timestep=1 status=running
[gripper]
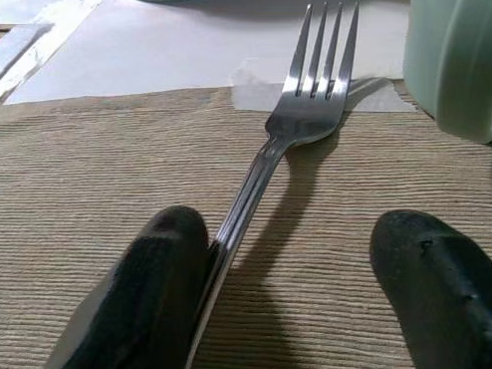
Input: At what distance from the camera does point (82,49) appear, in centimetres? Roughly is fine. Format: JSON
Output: {"value_cm": 23}
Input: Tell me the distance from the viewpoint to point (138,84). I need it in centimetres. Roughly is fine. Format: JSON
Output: {"value_cm": 19}
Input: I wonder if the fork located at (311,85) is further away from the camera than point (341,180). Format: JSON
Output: {"value": true}
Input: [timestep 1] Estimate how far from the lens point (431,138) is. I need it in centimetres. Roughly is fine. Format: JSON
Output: {"value_cm": 13}
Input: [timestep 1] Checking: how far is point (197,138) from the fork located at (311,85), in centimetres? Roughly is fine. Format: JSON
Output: {"value_cm": 5}
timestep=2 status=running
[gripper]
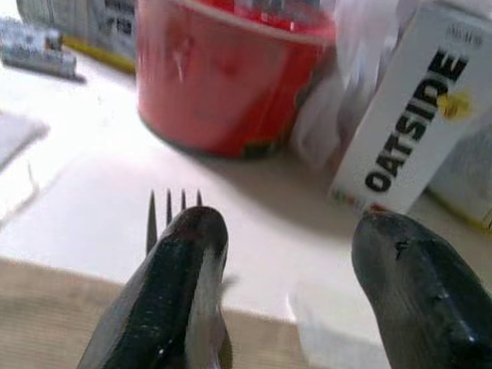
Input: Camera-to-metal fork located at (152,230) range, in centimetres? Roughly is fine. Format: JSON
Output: {"value_cm": 18}
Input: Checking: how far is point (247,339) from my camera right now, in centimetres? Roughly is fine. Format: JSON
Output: {"value_cm": 14}
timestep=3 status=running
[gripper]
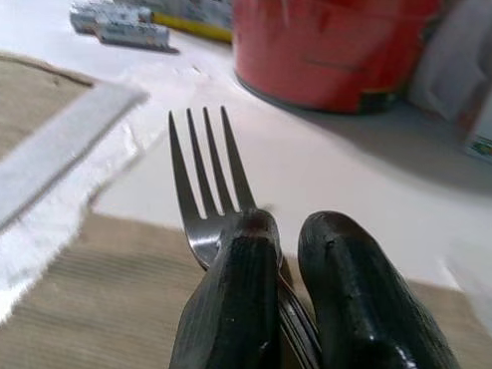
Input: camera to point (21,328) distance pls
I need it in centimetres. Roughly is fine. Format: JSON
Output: {"value_cm": 9}
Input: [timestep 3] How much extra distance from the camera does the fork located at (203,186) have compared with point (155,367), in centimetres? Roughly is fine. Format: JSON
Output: {"value_cm": 6}
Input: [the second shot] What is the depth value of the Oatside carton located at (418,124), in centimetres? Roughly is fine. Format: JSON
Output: {"value_cm": 20}
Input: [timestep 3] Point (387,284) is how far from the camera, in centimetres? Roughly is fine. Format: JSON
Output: {"value_cm": 7}
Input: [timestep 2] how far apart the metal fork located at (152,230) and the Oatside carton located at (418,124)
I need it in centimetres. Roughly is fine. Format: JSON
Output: {"value_cm": 14}
